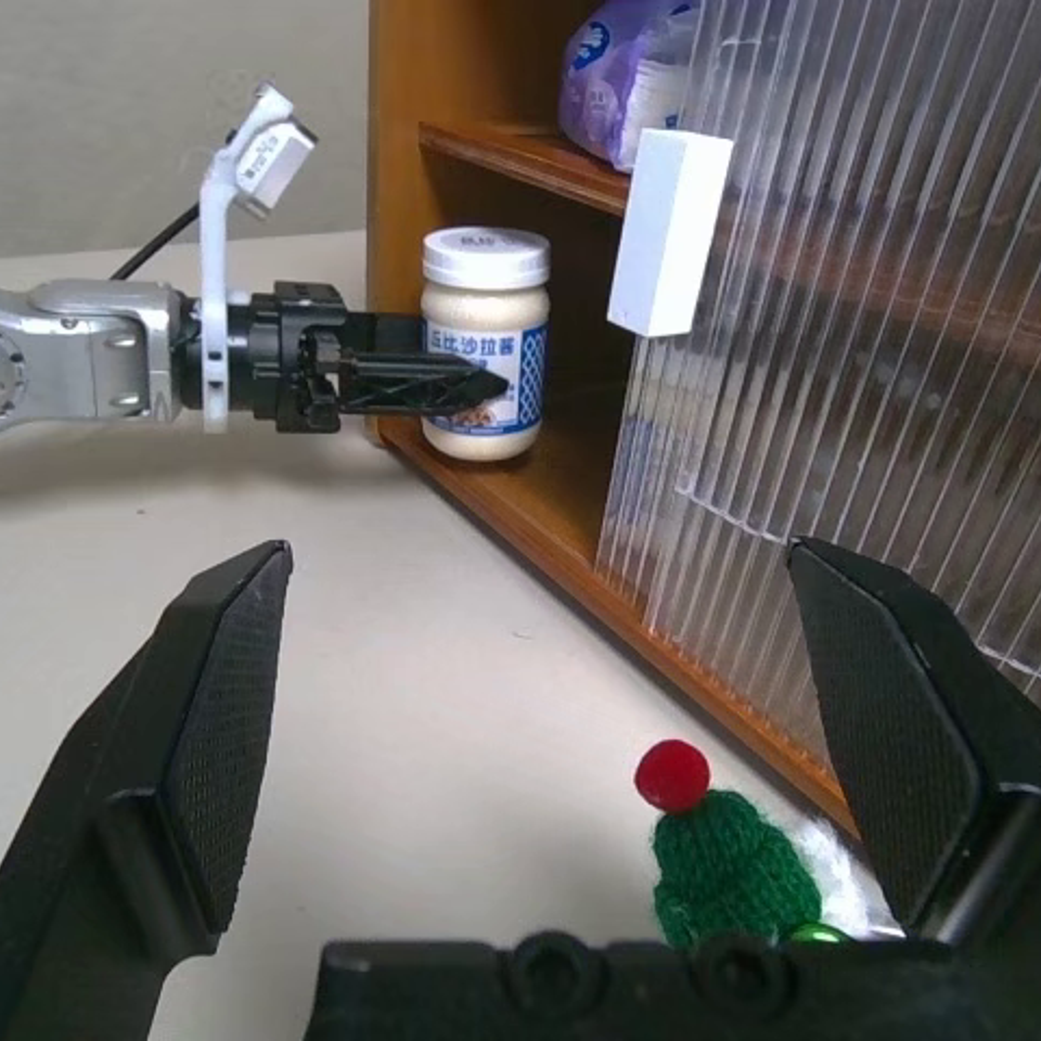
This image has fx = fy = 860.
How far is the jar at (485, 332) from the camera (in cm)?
36.3
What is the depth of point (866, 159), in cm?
19.9
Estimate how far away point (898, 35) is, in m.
0.185
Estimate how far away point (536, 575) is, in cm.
36.8
